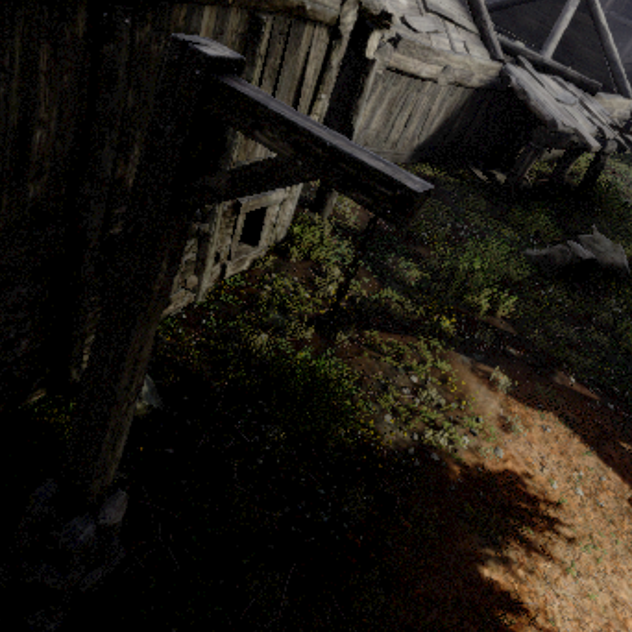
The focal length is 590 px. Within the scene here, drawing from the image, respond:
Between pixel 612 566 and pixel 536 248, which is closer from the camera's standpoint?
pixel 612 566

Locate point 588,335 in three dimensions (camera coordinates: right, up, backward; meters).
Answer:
(5.49, -0.31, -12.28)

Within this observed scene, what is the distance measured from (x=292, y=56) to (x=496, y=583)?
6893 mm

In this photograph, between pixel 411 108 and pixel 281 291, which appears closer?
pixel 281 291

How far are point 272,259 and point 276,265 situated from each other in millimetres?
217

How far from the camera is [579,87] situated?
1874 cm

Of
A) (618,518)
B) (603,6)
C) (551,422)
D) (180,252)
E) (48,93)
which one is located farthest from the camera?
(603,6)

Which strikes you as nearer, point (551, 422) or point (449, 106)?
point (551, 422)

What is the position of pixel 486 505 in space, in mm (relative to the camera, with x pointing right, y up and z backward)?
(2124, -2286, -7913)

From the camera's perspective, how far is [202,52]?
9.03ft

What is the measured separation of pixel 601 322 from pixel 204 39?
39.6 ft

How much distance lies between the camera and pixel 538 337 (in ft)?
37.3

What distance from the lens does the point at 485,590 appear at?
7028mm

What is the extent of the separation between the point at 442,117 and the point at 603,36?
11088mm

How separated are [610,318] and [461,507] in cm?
735

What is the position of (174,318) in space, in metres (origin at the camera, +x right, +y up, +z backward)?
(-2.00, 0.00, -8.40)

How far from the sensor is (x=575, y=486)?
875 cm

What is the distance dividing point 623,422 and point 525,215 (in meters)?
7.01

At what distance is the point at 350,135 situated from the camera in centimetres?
1124

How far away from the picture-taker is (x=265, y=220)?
9769mm

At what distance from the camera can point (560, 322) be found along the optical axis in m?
12.2

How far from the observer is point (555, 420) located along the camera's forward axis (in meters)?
9.72

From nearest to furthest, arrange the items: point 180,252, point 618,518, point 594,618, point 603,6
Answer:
point 180,252
point 594,618
point 618,518
point 603,6
